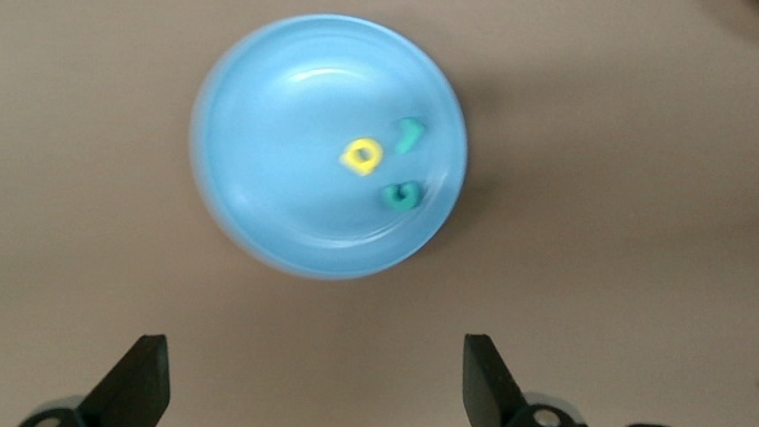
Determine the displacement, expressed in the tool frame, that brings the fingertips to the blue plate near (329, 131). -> Left: 5mm, up: 61mm, forward: 222mm.
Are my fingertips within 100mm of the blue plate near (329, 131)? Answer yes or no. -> No.
